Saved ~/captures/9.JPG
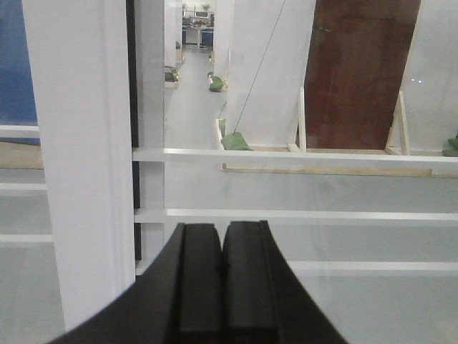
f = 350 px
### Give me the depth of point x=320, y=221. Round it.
~37 cm

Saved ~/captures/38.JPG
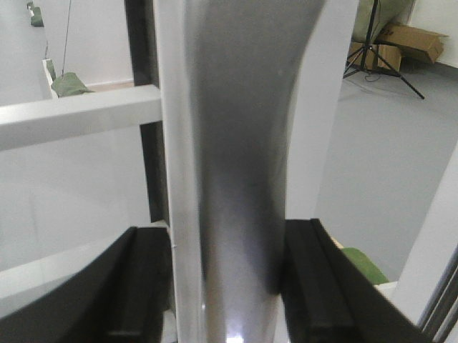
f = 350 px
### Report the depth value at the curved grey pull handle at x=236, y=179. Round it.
~9 cm

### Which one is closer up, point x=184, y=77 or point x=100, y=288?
Point x=100, y=288

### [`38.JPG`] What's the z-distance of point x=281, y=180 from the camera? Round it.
~10 cm

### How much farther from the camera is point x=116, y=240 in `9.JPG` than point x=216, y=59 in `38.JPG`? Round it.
25 cm

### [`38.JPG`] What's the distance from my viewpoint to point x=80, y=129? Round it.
~21 cm

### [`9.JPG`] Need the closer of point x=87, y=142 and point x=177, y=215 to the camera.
Point x=87, y=142

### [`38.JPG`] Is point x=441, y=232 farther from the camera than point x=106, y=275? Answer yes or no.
Yes

